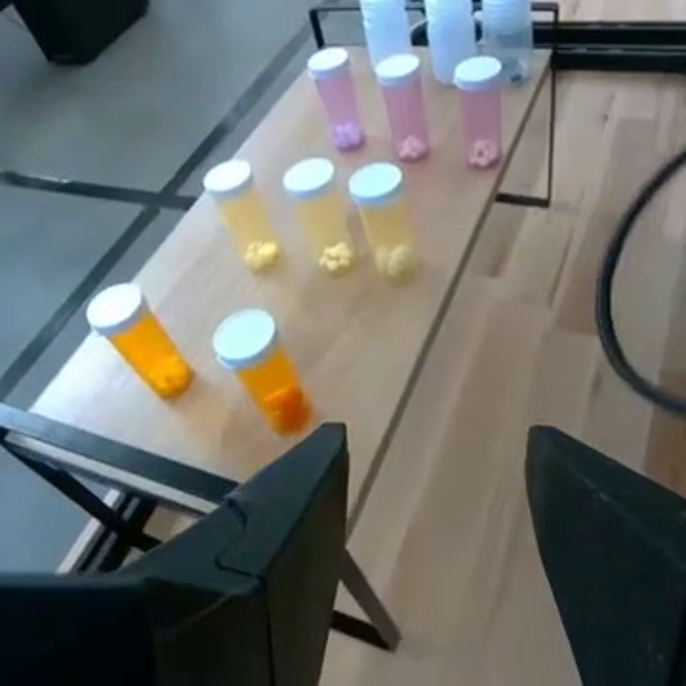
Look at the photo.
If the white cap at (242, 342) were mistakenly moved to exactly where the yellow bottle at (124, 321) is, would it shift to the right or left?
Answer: left
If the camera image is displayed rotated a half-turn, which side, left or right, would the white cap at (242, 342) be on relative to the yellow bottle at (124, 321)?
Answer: left
